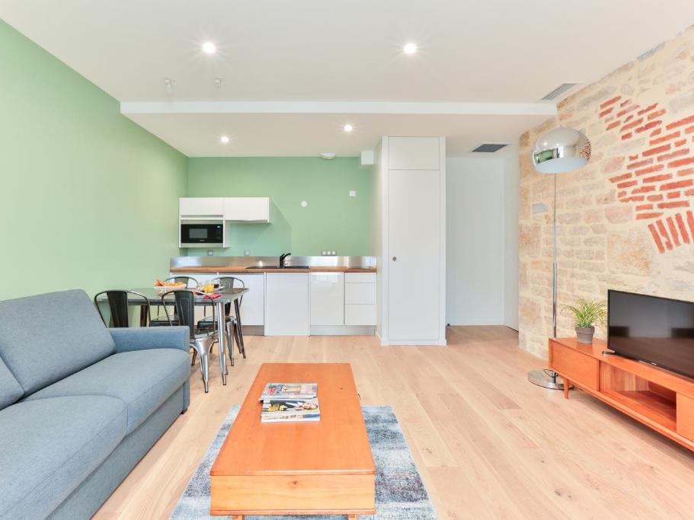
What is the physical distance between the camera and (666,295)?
2649mm

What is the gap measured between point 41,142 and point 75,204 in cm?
55

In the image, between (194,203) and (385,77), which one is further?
(194,203)

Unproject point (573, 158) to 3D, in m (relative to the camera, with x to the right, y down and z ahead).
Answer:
(1.74, -0.78, 2.85)

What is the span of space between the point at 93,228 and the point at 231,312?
2091 mm

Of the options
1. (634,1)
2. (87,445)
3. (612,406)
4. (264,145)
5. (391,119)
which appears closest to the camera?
(87,445)

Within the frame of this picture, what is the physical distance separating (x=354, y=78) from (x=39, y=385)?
3117mm

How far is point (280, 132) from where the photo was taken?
173 inches

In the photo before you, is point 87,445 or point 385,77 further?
point 385,77

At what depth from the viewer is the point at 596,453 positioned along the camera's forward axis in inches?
85.1

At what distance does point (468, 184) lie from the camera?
5.67 metres

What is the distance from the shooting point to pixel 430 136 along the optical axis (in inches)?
178

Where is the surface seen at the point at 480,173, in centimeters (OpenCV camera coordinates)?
(205, -132, 568)

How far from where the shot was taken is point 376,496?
174 cm

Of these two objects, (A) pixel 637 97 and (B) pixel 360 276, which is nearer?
(A) pixel 637 97

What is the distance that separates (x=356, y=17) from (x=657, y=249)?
8.87 feet

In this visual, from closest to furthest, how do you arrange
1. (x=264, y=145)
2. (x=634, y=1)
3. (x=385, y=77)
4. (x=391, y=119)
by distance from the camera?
(x=634, y=1) < (x=385, y=77) < (x=391, y=119) < (x=264, y=145)

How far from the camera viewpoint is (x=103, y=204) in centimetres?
352

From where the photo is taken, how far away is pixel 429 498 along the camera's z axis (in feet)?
5.72

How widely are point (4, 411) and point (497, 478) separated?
2375 millimetres

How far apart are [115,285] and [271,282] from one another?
72.6 inches

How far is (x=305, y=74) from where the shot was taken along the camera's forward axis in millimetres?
3196

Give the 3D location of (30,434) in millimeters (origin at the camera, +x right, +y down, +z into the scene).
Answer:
(-1216, 670, 1425)
